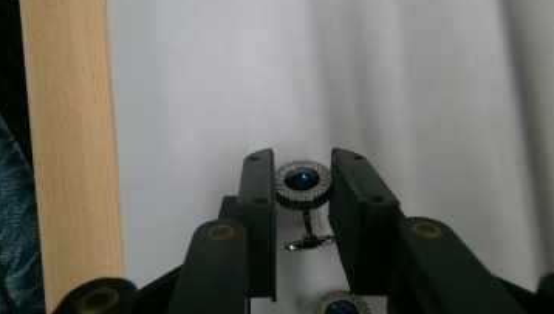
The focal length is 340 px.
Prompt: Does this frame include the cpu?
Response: No.

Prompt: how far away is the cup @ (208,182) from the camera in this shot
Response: Cup not found.

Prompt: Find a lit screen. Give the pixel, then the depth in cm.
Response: Not in view.

